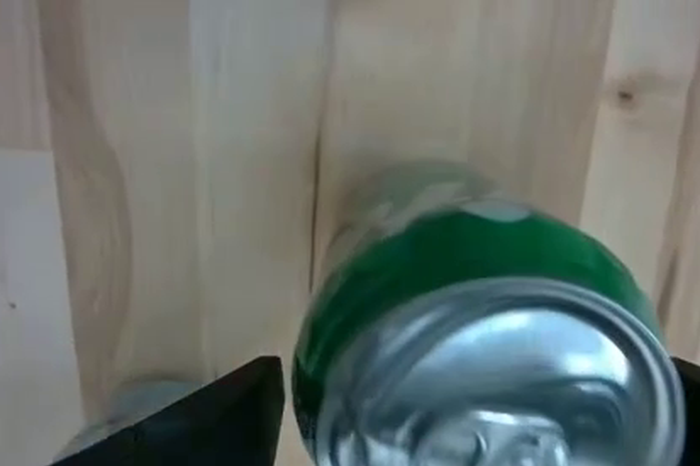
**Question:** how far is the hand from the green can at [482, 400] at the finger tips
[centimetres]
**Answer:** 3.3 centimetres

